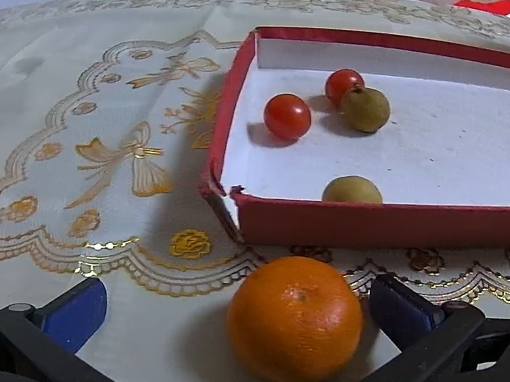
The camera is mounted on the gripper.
1. Splitting the image with a vertical line between the kiwi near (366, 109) and the tomato near (286, 114), is the kiwi in the right or left part?
right
2. Which side of the kiwi needs a block so the tomato near (286, 114) can't slide sideways into it, right or left, from the camera's view?
left
3. If the true camera distance of the orange near (296, 314) were mistakenly recorded as the distance of the kiwi, would the recorded value for the kiwi be too high or too low?
too low
4. Which would a lidar pulse from the camera bounce back from later: the orange near (296, 314) or the tomato near (286, 114)?
the tomato
5. If the photo is cropped starting at the lower edge, would the kiwi be removed before the orange near (296, 314)?
no
6. If the robot must leave behind whichever item appears nearer the top of the photo, which of the kiwi or the orange near (296, 314) does it take?
the orange
